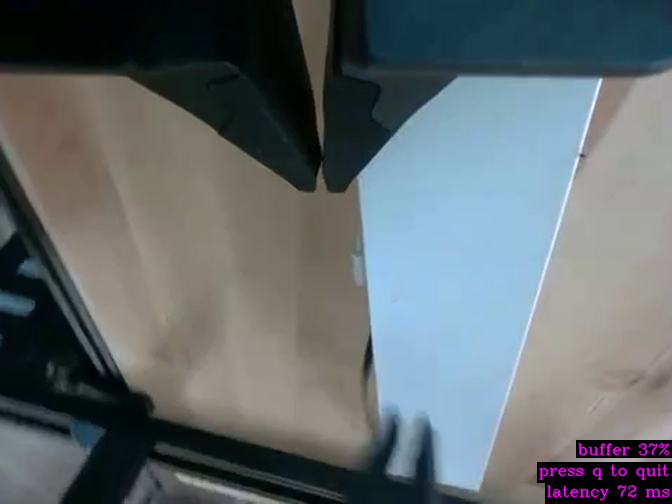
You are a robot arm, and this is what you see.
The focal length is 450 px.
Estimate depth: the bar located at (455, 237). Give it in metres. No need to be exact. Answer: About 0.14 meters.
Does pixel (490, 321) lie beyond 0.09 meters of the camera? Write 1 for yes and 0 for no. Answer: 1
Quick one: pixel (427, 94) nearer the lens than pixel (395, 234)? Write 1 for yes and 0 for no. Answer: 1
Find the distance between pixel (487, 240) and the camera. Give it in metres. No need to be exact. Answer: About 0.14 meters.
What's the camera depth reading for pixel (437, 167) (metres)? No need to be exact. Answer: About 0.13 meters.
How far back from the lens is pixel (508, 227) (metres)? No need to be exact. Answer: About 0.13 meters.
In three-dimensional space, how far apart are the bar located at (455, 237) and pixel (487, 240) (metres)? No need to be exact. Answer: About 0.01 meters.
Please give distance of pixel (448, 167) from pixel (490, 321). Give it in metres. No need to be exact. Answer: About 0.06 meters.
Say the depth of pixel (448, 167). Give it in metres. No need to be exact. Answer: About 0.12 meters.
